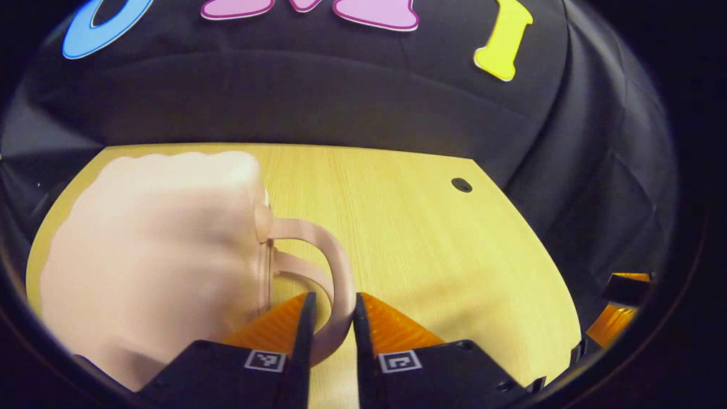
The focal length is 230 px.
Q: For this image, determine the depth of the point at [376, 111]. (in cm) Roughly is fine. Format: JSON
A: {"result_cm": 39}
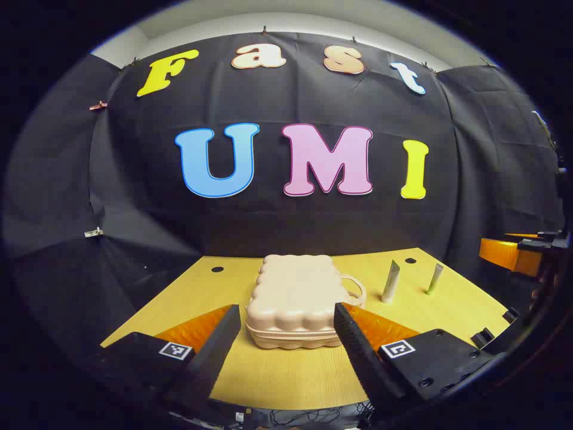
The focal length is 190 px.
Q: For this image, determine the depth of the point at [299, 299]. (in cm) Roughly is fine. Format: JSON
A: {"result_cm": 37}
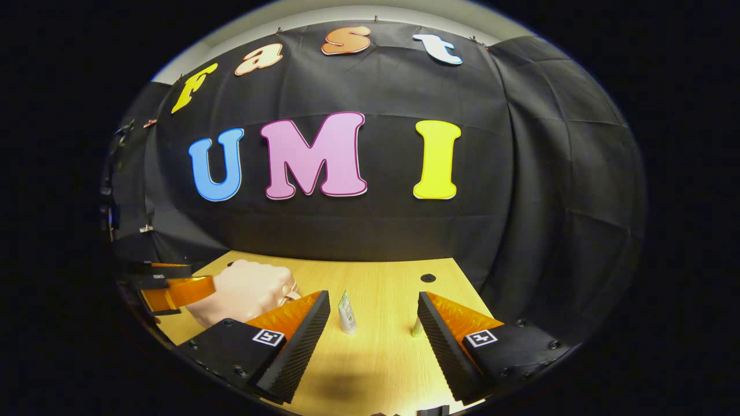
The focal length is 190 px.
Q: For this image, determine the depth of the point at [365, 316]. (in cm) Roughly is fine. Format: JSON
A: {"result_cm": 44}
